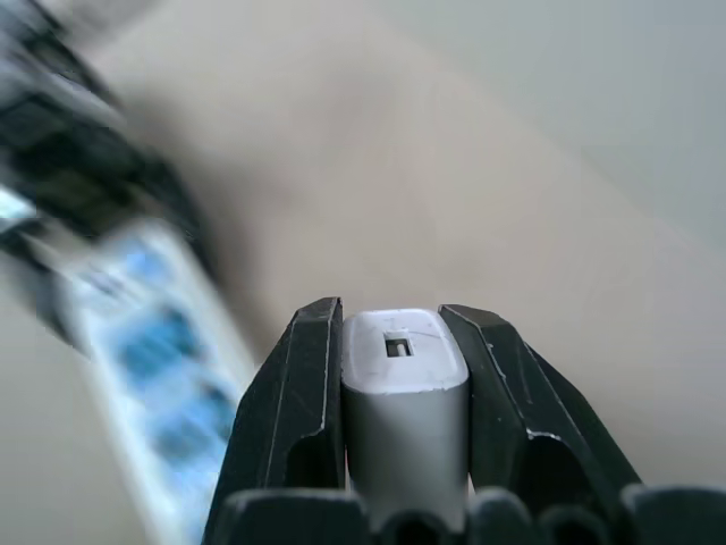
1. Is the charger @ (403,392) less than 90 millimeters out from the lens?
Yes.
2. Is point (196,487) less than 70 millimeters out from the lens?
No.
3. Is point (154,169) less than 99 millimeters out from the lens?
No.
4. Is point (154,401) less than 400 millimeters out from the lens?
Yes.
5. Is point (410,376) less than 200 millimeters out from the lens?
Yes.
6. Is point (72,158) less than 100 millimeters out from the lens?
No.
